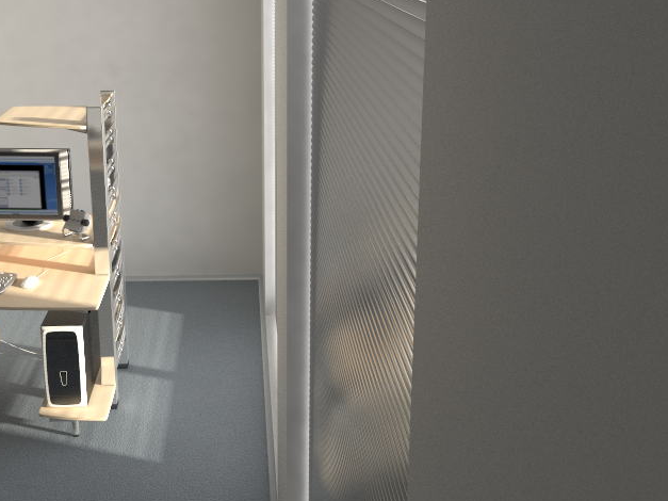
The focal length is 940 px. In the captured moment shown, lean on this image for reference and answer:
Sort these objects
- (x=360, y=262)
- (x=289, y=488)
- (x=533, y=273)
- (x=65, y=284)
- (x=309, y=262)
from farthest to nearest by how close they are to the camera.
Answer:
(x=65, y=284), (x=289, y=488), (x=309, y=262), (x=360, y=262), (x=533, y=273)

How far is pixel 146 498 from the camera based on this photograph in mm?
4088

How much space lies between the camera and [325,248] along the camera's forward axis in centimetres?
226

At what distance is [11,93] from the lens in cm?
607

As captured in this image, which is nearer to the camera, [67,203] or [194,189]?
[67,203]

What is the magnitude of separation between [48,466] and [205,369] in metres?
1.19

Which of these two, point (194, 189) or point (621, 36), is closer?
point (621, 36)

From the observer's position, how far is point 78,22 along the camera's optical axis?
5963 mm

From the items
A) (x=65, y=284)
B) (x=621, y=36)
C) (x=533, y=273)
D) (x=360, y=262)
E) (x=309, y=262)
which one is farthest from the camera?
(x=65, y=284)

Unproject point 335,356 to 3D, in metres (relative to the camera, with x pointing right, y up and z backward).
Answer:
(0.00, -0.23, -2.07)

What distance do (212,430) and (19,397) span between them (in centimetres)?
109

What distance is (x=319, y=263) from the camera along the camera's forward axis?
8.07 ft

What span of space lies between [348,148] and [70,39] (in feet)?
15.6

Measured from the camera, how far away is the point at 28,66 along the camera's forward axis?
6.02 meters

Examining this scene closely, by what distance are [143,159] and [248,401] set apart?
6.96ft

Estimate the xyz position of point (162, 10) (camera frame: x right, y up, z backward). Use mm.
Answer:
(-1111, 1558, -5991)

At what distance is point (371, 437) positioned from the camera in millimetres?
1505

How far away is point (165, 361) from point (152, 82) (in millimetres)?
1926

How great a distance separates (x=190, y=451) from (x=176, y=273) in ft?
7.56

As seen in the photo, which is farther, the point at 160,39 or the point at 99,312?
the point at 160,39

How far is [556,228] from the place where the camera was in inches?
15.3

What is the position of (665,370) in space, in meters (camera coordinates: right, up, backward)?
(0.10, -0.04, -0.29)

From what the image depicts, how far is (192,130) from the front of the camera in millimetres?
6268
